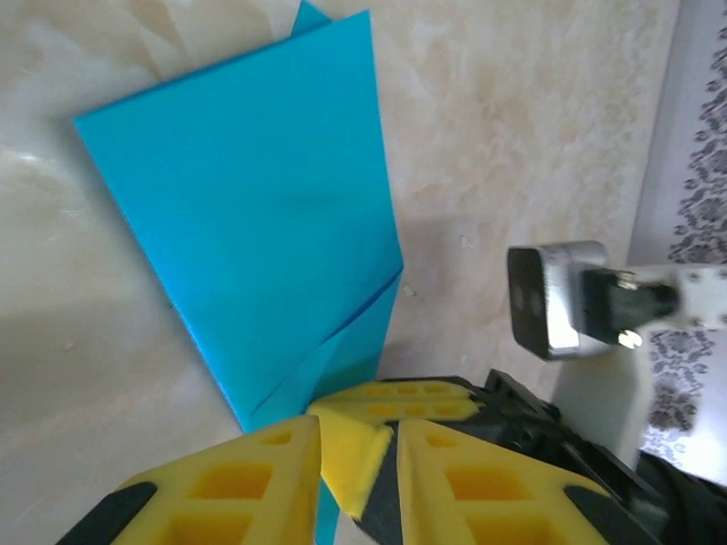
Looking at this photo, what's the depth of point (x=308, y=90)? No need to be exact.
0.14 m

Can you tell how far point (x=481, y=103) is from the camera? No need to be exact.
0.22 m

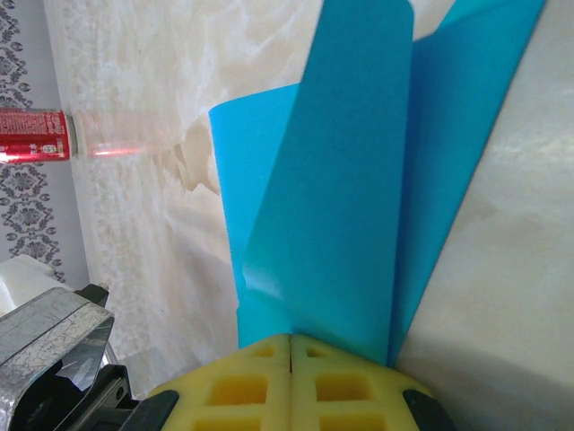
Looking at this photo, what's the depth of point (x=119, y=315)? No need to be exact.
0.39 m

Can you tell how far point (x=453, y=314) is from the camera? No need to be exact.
0.06 m

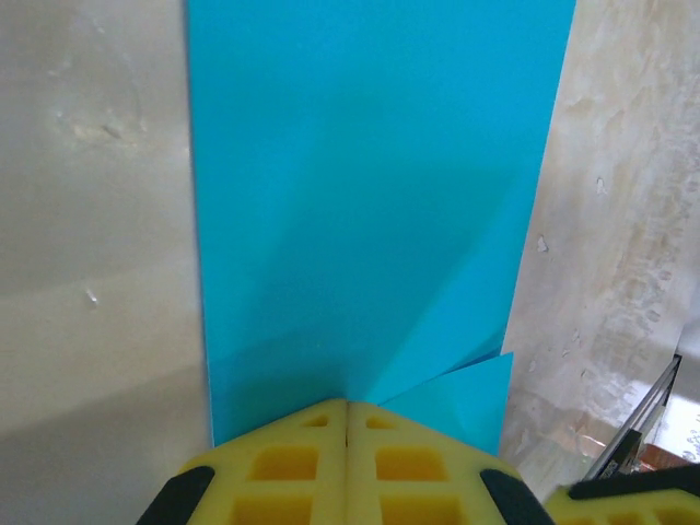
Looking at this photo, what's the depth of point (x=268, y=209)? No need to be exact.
0.07 m

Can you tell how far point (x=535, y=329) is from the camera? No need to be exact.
0.17 m

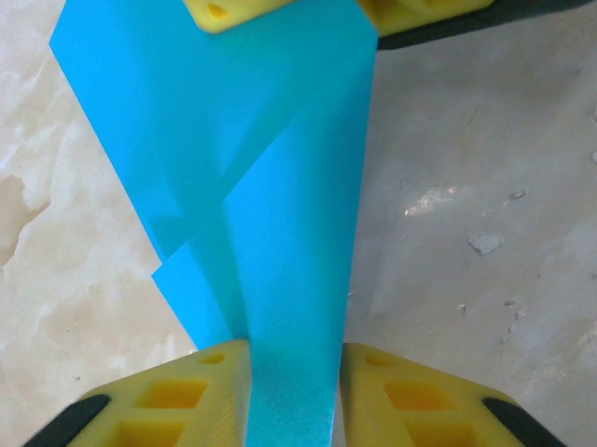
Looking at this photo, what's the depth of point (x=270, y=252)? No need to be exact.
0.08 m

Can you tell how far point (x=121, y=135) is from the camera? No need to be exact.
0.13 m

